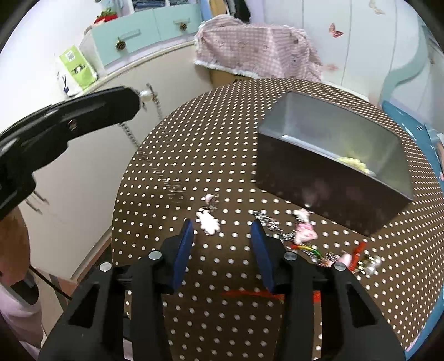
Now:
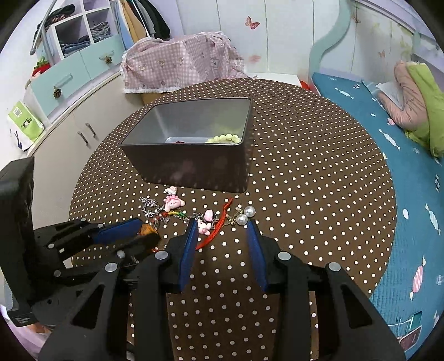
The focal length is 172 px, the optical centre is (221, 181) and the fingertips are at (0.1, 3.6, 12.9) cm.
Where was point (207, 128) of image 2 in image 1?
[330, 140]
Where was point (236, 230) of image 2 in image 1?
[362, 280]
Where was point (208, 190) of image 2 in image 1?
[339, 224]
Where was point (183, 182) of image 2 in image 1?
[314, 205]
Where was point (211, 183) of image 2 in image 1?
[342, 216]
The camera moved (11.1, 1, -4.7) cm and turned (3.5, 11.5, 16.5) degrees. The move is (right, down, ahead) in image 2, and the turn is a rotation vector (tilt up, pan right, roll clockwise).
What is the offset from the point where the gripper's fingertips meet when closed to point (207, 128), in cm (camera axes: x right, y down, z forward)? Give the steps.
Same point in image 1: (330, 140)
Lens distortion: too large to triangulate
Depth by eye ≈ 24.3 cm
Right of the camera ≈ -2.1 cm
Down from the camera ≈ -7.7 cm
Offset = (right, down, depth) - fingertips = (-2.1, -7.7, 24.3) - (0.1, 3.6, 12.9) = (-2.2, -11.3, 11.4) cm
Would the fingertips close on that exact spot? no
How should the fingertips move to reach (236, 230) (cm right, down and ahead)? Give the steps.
Same point in image 1: (362, 280)
Lens distortion: too large to triangulate
Depth by eye ≈ 16.4 cm
Right of the camera = (x - centre x) · depth / focal length = (236 - 221) · 16.4 / 172 = 1.4 cm
Down from the camera = (y - centre y) · depth / focal length = (230 - 181) · 16.4 / 172 = 4.7 cm
Offset = (right, down, depth) - fingertips = (1.4, 4.7, 16.4) - (0.1, 3.6, 12.9) = (1.3, 1.1, 3.5) cm
Would the fingertips close on that exact spot? no
